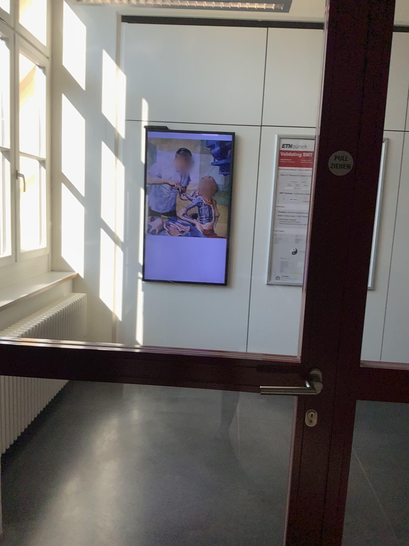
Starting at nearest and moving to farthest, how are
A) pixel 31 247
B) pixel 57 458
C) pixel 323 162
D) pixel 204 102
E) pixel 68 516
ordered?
pixel 323 162 → pixel 68 516 → pixel 57 458 → pixel 31 247 → pixel 204 102

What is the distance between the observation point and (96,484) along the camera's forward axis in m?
2.42

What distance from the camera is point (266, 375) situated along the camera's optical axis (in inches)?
46.7

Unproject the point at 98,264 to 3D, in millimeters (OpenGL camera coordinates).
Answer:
(-922, 59, -3916)

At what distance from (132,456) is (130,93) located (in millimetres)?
2751

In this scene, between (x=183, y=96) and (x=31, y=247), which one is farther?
(x=183, y=96)

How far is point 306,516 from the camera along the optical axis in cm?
125

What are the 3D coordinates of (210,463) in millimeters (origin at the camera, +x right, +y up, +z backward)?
(32, -1121, -2672)

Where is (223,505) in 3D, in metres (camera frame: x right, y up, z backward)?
(0.09, -1.18, -2.30)

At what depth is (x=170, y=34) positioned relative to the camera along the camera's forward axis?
3633 mm

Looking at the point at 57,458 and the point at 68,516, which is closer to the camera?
the point at 68,516

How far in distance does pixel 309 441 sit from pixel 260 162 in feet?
9.36

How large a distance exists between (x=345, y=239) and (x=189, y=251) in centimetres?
273

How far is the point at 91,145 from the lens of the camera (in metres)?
3.78

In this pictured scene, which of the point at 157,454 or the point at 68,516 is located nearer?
the point at 68,516

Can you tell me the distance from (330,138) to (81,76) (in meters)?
3.15

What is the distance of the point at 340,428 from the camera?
1.21 meters

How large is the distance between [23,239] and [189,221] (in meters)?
1.32

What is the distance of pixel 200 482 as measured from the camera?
2484 millimetres

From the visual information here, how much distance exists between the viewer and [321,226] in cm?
114

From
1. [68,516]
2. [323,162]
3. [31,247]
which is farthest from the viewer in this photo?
[31,247]

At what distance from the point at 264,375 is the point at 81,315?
3.02 meters

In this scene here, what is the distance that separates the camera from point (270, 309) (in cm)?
391
